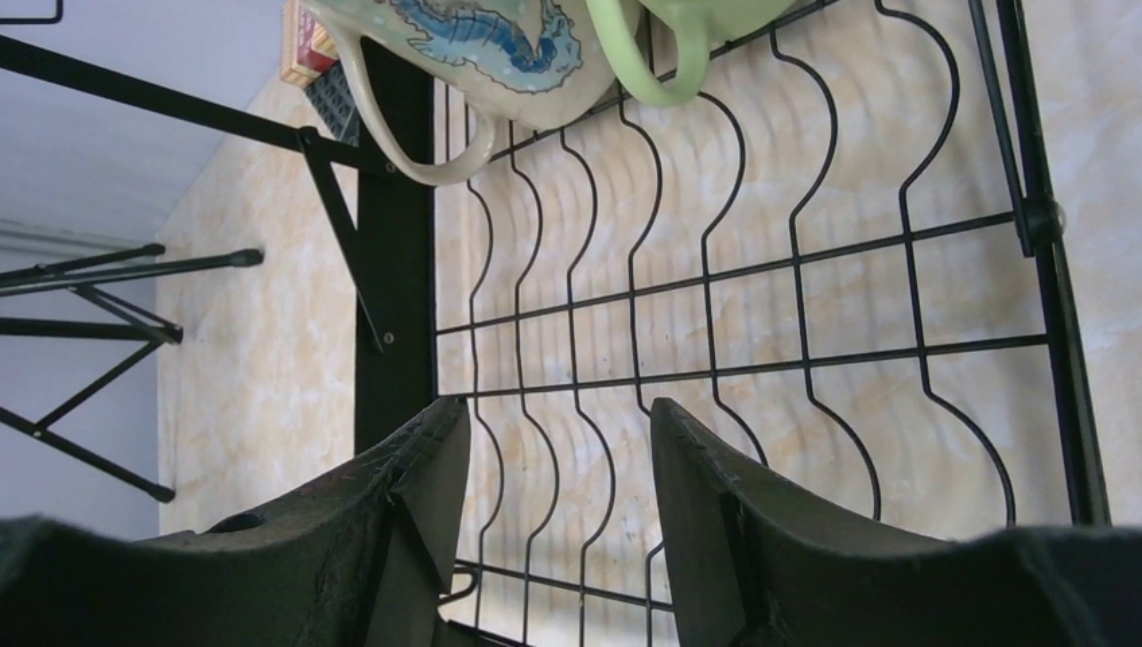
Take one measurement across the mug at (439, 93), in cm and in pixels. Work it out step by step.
Actual size ≈ 10.9 cm
Edges: (350, 93), (603, 93)
Apparent size = 603 - 350 = 253 px
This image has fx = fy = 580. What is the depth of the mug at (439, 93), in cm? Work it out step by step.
Depth = focal length * actual size / apparent size = 580 * 10.9 / 253 = 25.0 cm
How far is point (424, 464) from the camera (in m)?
0.102
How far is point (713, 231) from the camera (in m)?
0.253
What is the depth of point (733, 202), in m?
0.247
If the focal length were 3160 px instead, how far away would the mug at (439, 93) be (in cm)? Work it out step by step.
Depth = focal length * actual size / apparent size = 3160 * 10.9 / 253 = 136.1 cm
